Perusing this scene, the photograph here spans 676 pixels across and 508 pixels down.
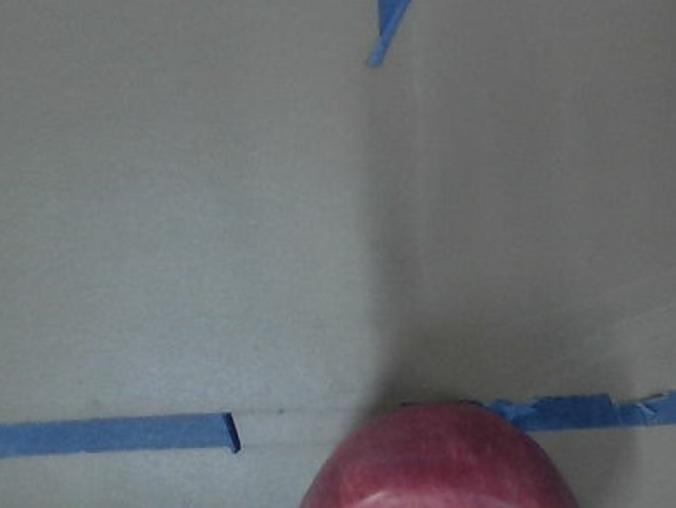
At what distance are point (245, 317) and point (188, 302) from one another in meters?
0.016

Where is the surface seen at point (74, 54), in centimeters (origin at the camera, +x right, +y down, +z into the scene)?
(-7.1, -5.4, 21.7)

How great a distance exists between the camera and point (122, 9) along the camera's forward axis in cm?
21.4

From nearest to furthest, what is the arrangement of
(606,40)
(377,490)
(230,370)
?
(377,490), (606,40), (230,370)

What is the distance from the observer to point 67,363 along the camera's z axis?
8.95 inches

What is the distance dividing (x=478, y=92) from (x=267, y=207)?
0.214 feet

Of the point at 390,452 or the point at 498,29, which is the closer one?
the point at 390,452

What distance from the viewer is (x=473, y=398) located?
0.214 m

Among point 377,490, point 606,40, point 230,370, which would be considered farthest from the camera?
point 230,370

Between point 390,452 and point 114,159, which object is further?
point 114,159

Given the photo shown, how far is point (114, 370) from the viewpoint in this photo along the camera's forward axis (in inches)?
8.89

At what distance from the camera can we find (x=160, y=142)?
217mm

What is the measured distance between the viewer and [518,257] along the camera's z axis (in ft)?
0.684

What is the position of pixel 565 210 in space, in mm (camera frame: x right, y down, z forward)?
(61, -12, 206)

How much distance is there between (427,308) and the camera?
213mm

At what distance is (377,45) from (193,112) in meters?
0.053

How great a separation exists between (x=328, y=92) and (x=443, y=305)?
0.066 metres

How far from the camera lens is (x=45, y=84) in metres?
0.219

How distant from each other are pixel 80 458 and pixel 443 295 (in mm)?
115

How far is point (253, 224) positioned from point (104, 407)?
69mm

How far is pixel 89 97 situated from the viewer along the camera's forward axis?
0.218 m

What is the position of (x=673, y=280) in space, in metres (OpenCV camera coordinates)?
(0.091, 0.007, 0.204)
